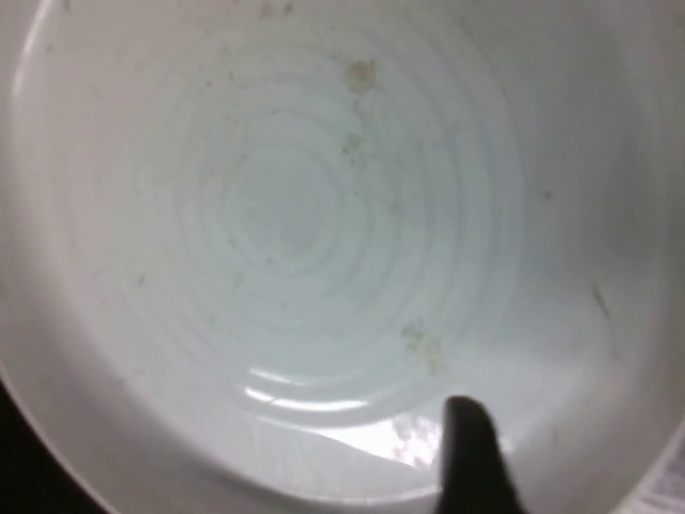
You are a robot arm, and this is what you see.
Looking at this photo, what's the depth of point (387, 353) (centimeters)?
16.0 centimeters
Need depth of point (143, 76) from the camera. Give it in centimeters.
17.2 centimeters
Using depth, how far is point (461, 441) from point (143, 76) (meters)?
0.128 meters
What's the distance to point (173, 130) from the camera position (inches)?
6.8 inches
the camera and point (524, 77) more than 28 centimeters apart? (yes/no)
No
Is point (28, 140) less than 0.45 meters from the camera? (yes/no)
Yes
